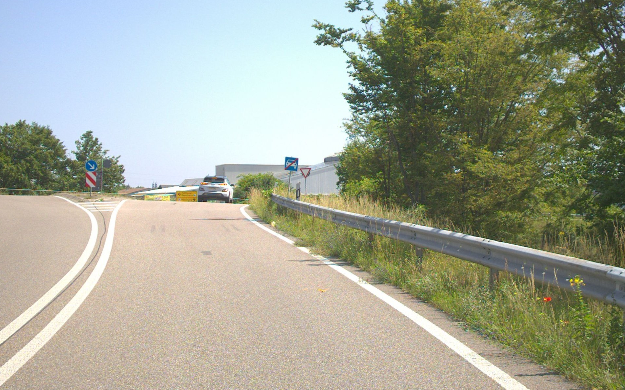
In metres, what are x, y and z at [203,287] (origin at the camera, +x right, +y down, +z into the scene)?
(-1.48, 1.25, 15.22)

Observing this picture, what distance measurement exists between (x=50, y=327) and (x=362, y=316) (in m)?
3.29

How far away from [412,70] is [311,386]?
2836cm

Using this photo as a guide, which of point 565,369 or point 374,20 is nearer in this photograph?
point 565,369

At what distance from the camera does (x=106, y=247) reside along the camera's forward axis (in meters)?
23.0

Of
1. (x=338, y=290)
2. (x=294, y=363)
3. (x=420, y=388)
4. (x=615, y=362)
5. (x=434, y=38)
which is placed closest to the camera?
(x=420, y=388)

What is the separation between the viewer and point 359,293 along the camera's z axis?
47.5ft

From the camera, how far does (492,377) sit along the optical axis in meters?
8.45

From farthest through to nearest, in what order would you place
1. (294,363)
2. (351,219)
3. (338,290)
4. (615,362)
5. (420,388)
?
(351,219) → (338,290) → (294,363) → (615,362) → (420,388)

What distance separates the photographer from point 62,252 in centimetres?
2163

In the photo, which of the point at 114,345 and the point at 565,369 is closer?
the point at 565,369

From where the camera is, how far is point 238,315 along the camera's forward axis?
12.3 m

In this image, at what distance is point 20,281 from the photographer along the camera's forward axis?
53.7 feet

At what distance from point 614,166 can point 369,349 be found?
837cm

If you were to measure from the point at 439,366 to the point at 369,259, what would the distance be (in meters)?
9.65

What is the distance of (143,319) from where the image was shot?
11989 millimetres

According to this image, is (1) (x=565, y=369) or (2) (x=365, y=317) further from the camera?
(2) (x=365, y=317)

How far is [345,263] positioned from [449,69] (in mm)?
15532

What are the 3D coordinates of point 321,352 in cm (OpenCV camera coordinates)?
(8, 137, 980)

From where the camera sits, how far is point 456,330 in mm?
10964

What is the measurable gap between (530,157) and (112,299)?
2100cm

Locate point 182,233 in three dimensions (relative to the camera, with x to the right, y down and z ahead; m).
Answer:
(-3.21, 0.94, 27.78)

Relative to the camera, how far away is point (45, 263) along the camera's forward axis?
1917 cm
